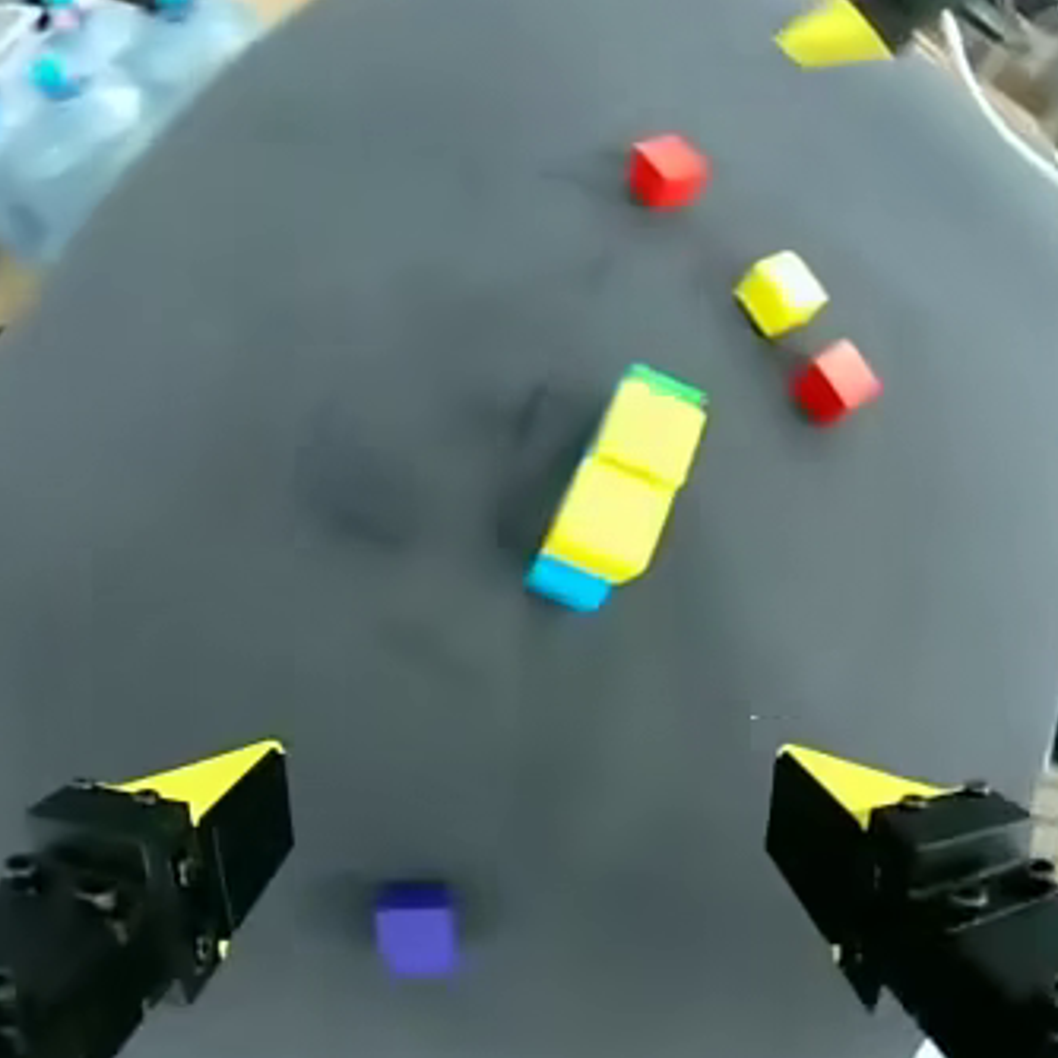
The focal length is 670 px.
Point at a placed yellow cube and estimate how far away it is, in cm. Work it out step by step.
Location: (647, 435)
Opposite edges: (606, 412), (695, 452)
Size in the image = √((695 − 606)² + (452 − 412)²) = 98 px
Actual size ≈ 3.4 cm
Distance from the camera = focal length × actual size ÷ size in the image = 670 × 3.4 ÷ 98 = 23.2 cm
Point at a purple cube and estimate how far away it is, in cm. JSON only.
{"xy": [416, 917], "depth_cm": 22.7}
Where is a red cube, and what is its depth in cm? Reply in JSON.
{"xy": [837, 378], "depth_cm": 30.9}
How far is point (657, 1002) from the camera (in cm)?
25.2
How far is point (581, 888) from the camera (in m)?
0.265
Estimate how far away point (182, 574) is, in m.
0.278
